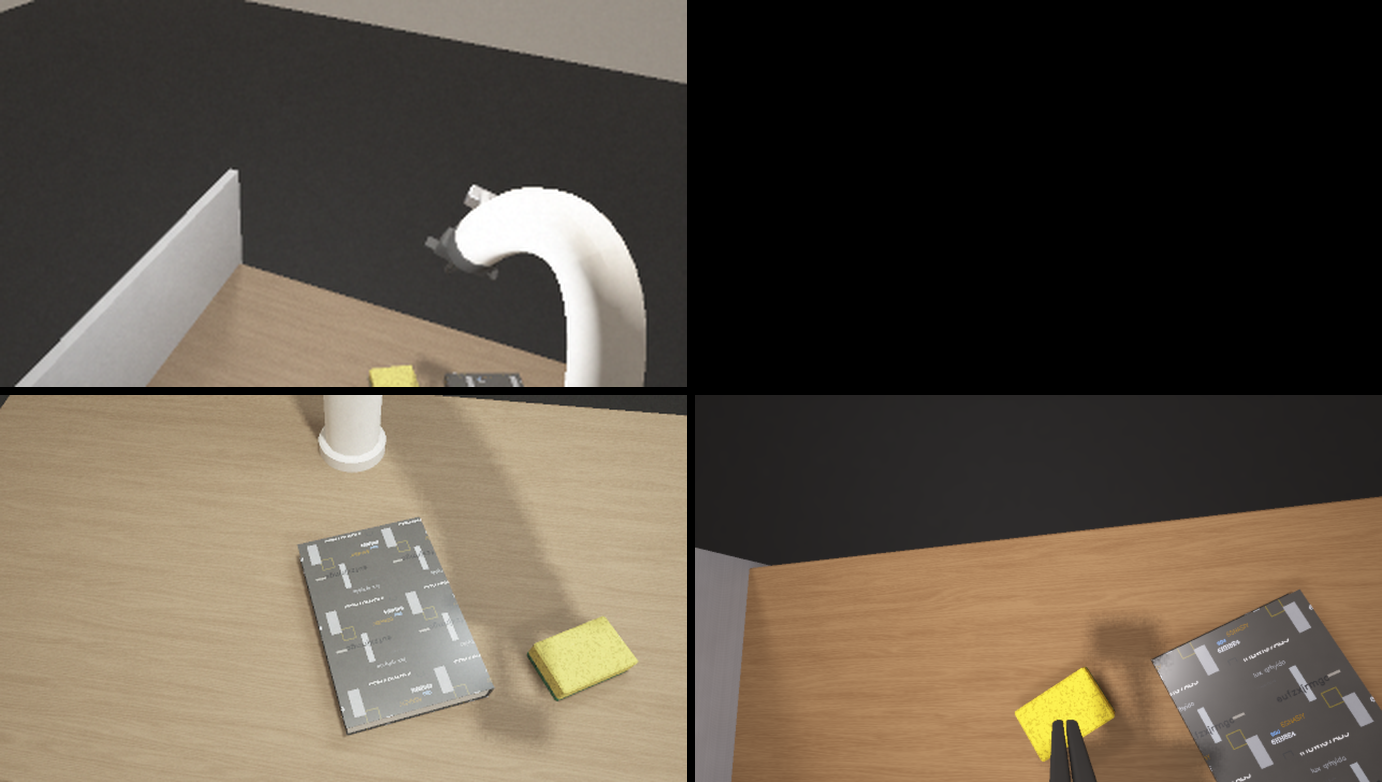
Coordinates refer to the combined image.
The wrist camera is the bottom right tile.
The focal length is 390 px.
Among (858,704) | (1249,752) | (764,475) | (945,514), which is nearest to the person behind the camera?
(1249,752)

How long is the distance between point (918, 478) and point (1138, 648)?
53.38 inches

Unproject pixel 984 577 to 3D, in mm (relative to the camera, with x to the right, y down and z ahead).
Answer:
(-64, -12, 458)

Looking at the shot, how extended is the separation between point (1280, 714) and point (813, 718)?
1.685ft

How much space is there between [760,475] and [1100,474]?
1.490m

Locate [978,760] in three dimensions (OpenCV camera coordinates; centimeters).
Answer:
(-6.5, 18.8, 42.5)

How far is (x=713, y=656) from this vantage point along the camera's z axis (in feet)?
1.587

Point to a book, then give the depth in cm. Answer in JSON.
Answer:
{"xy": [1274, 699], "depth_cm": 34.6}

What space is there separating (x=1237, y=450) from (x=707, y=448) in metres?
2.276

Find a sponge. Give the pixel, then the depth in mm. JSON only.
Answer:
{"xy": [1066, 704], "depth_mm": 386}

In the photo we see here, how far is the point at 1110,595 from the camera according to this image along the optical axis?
1.381 feet

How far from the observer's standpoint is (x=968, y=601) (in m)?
0.458

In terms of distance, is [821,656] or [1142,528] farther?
[821,656]

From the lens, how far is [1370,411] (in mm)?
1193

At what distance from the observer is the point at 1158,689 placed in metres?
0.395

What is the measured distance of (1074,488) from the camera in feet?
4.502

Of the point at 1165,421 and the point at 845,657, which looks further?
the point at 1165,421

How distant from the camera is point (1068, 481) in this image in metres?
1.381

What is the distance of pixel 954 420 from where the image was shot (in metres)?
1.530
